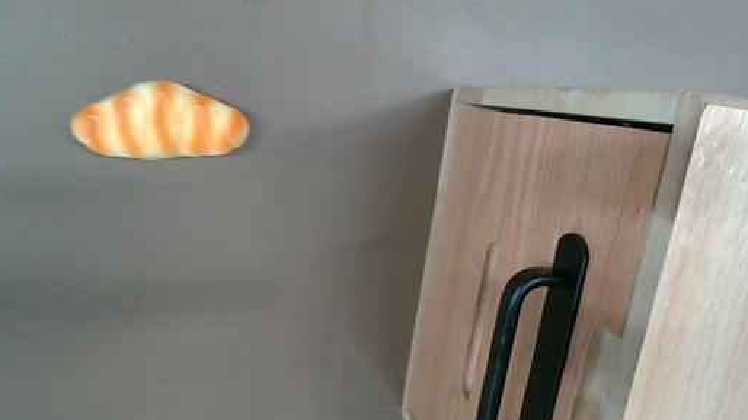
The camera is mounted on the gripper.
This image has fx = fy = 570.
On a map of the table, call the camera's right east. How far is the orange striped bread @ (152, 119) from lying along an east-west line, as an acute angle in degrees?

Around 1°.

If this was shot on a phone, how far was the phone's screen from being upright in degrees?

Around 75°.

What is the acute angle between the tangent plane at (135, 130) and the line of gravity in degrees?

Around 82°.

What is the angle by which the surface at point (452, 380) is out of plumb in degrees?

Around 1°.

